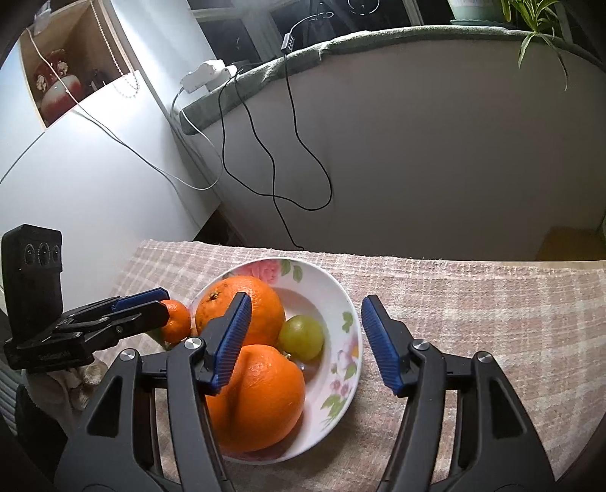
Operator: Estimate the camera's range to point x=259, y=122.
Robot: 44.4 cm
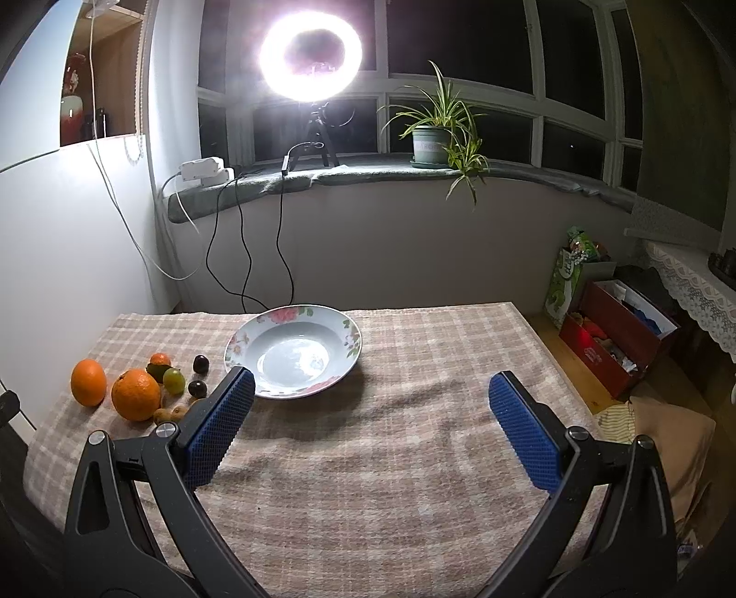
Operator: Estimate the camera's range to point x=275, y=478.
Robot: 21.3 cm
